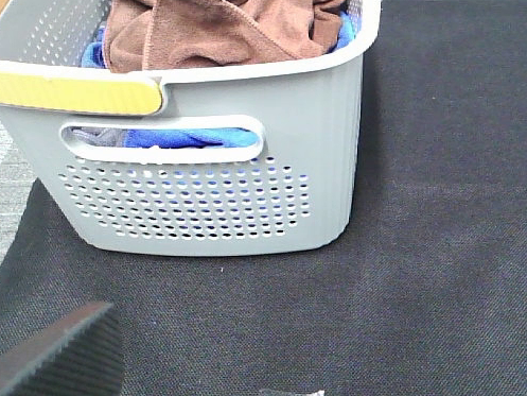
Compute the x-y correction (tool frame, no approach) needed to point the gripper at the brown towel located at (221, 17).
Answer:
It needs 8.7 cm left and 6.1 cm up.
For alignment with the grey perforated basket located at (206, 193), is a left correction of the hand required? Write 1 for yes and 0 for no.
Answer:
1
From the fingertips, how far forward (along the gripper axis) is the grey perforated basket located at (206, 193)?
Answer:
23.6 cm or so.
Would the gripper still be short of the brown towel located at (221, 17) after advancing 30 cm in the direction it points? Write 1 for yes and 0 for no.
Answer:
1
